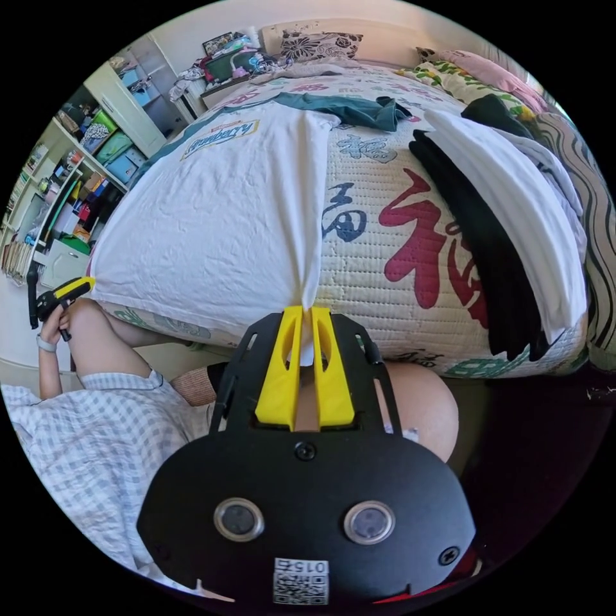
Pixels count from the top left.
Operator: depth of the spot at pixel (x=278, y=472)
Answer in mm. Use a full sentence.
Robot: The camera is separated from the spot at pixel (x=278, y=472) by 39 millimeters.
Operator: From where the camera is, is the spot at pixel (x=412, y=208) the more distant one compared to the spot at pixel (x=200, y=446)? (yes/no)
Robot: Yes
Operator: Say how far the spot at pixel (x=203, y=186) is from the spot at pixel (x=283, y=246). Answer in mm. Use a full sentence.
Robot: In the real scene, the spot at pixel (x=203, y=186) and the spot at pixel (x=283, y=246) are separated by 184 millimeters, point to point.
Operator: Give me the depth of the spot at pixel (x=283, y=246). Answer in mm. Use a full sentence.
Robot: The spot at pixel (x=283, y=246) has a depth from the camera of 156 millimeters.
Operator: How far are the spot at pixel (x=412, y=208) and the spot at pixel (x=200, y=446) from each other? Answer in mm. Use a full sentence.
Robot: The distance separating the spot at pixel (x=412, y=208) and the spot at pixel (x=200, y=446) is roughly 225 millimeters.
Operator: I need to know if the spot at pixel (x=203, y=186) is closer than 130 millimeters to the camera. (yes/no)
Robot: No
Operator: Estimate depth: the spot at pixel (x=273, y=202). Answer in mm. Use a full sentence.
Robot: The z-distance from the camera to the spot at pixel (x=273, y=202) is 166 millimeters.
